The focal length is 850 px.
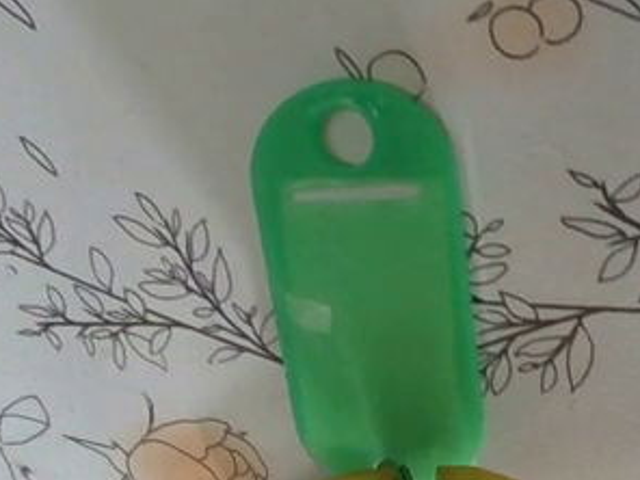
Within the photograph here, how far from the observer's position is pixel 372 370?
94 millimetres

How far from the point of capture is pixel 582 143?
0.080 m

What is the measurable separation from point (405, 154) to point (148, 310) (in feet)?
0.126

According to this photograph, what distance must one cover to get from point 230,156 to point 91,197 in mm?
19

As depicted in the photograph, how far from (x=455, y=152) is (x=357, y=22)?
16mm

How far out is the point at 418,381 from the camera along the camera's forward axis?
3.67 inches

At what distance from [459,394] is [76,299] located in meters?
0.048

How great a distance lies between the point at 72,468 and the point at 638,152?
8.3 cm

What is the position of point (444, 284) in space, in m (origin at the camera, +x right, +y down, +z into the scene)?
(0.013, 0.005, 0.088)

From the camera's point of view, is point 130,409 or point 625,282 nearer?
point 625,282

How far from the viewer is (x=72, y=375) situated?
111mm

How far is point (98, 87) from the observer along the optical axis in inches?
3.73

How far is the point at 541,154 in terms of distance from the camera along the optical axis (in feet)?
0.267

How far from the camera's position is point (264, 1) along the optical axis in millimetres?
85

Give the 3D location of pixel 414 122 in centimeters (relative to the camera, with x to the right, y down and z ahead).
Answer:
(0.9, -1.2, 8.3)

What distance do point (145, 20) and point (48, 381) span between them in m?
0.050

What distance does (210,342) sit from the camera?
4.03 inches

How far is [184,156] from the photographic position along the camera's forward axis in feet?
0.309

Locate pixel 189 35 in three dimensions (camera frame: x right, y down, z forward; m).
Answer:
(-0.014, -0.021, 0.089)

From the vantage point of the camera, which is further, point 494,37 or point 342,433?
point 342,433
